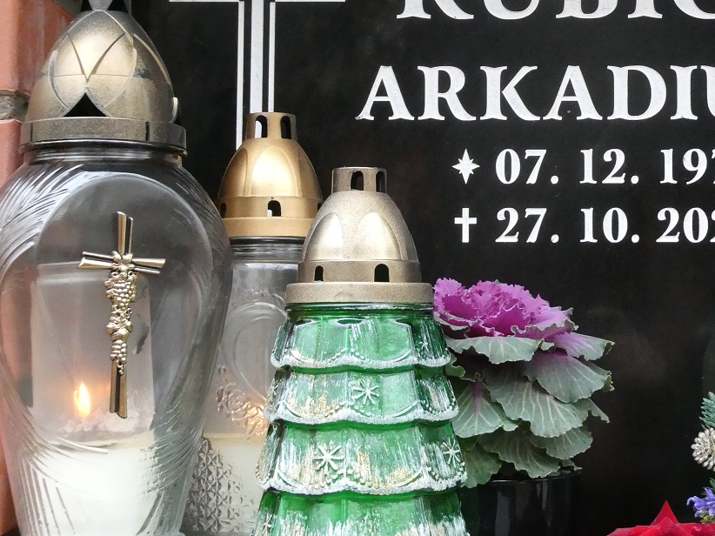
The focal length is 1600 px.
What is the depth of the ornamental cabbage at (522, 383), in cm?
91.9
